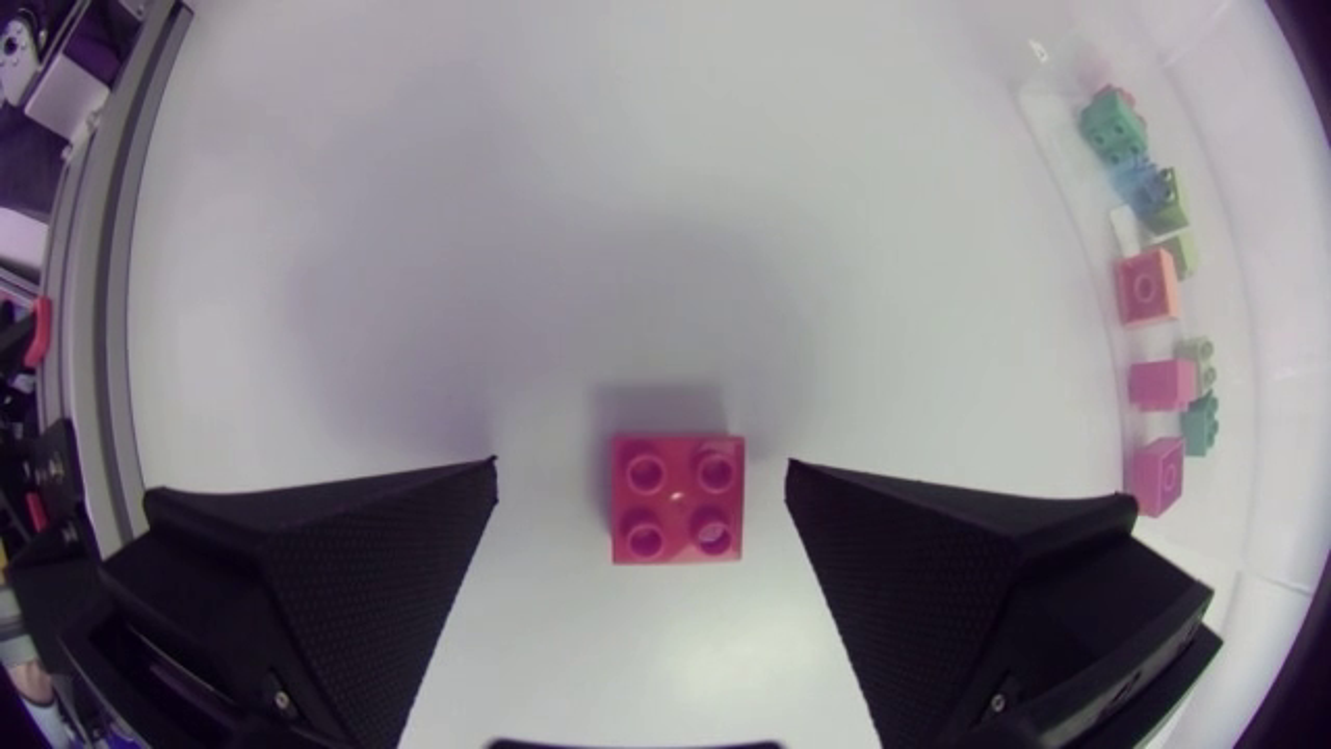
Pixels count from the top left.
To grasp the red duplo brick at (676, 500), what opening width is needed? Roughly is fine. The red duplo brick at (676, 500): about 3 cm.
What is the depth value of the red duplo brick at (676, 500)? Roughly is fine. Roughly 11 cm.
